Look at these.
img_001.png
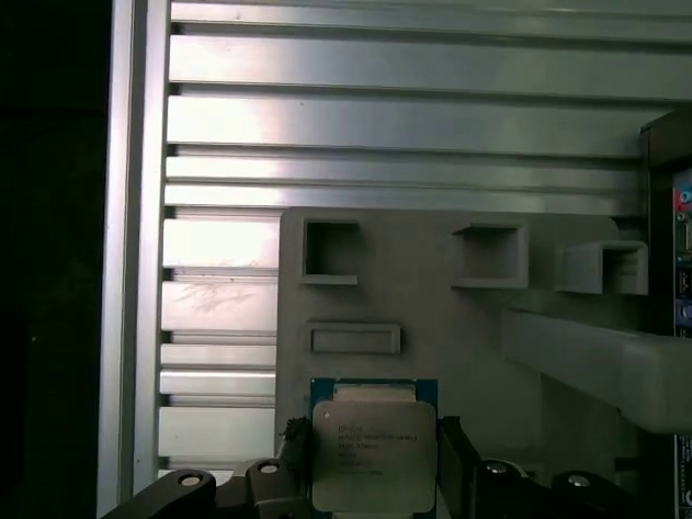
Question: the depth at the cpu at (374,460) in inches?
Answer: 5.8 inches.

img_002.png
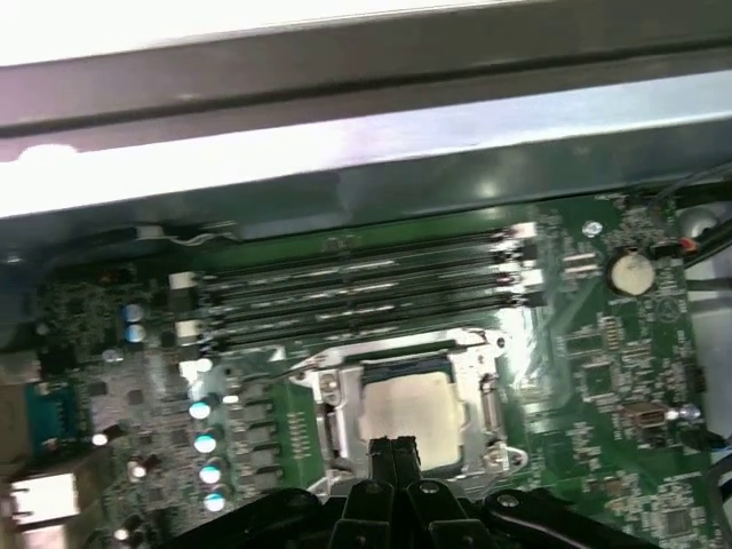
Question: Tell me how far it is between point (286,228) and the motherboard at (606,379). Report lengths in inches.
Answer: 6.5 inches.

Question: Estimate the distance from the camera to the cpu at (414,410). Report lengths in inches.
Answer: 8.0 inches.

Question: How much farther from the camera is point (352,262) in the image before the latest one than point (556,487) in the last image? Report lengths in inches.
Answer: 2.4 inches.

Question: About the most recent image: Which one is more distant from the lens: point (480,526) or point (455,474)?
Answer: Point (455,474).

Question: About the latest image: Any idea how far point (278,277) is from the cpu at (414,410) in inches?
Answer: 3.4 inches.

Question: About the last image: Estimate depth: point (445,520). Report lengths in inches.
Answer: 3.8 inches.

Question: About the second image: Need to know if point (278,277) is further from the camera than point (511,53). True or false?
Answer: True.

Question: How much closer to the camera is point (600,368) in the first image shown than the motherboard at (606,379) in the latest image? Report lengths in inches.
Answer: 1.8 inches.

